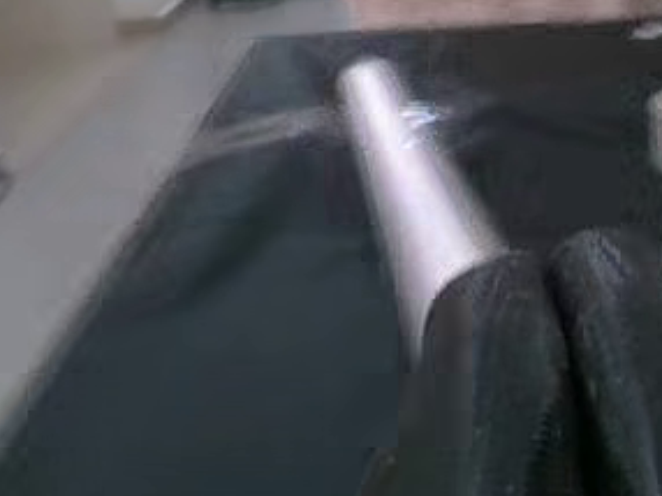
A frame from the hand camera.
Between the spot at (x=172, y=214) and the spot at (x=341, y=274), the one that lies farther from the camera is the spot at (x=172, y=214).
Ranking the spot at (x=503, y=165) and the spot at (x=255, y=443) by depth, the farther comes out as the spot at (x=503, y=165).
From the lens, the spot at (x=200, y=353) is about thirty-eight centimetres away.
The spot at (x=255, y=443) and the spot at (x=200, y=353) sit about six centimetres from each other.
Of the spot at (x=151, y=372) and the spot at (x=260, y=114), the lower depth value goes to the spot at (x=151, y=372).
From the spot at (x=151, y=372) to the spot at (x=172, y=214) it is thirteen centimetres.
